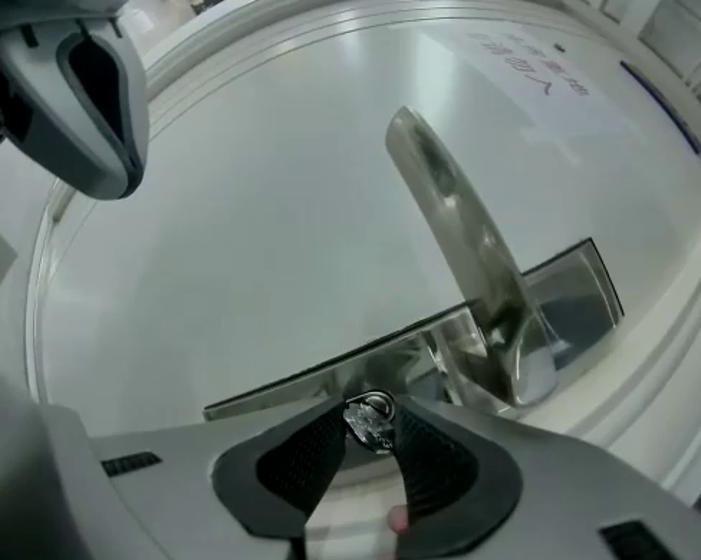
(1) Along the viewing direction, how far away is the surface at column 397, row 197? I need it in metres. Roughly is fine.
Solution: around 0.15 m
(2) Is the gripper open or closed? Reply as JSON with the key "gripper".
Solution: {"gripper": "closed"}
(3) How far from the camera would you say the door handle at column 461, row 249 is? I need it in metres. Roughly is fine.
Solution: around 0.07 m
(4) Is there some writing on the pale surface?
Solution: Yes, there is some writing near the top right.
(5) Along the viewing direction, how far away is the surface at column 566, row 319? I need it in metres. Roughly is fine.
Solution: around 0.10 m
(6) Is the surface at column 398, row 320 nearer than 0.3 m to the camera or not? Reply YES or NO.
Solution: YES
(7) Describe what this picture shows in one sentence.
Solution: A wide-angle view shows a gripper with black fingertips around a small shiny metal piece, in front of a pale door with a silver lever handle on a long metal plate.
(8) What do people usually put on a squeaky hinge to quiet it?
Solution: Oil or another lubricant
